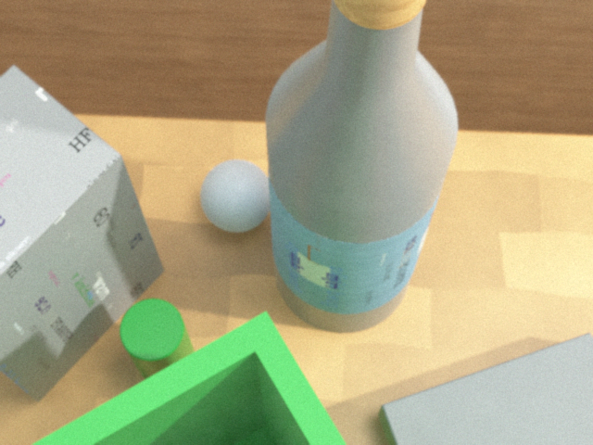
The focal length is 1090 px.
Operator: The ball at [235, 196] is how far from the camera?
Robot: From where the picture was taken, the ball at [235, 196] is about 58 cm away.
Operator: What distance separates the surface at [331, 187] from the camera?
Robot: The camera sees the surface at [331, 187] at a depth of 41 cm.
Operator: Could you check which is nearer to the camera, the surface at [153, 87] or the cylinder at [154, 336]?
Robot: Checking the surface at [153, 87] against the cylinder at [154, 336], the one with less depth is the cylinder at [154, 336].
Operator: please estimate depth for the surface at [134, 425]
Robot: Seen from the camera, the surface at [134, 425] lies at a depth of 41 cm.
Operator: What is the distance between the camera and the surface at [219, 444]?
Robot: From where the picture was taken, the surface at [219, 444] is about 55 cm away.
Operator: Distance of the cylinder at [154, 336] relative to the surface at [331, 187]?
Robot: Taking depth into account, the surface at [331, 187] and the cylinder at [154, 336] are 16 cm apart.
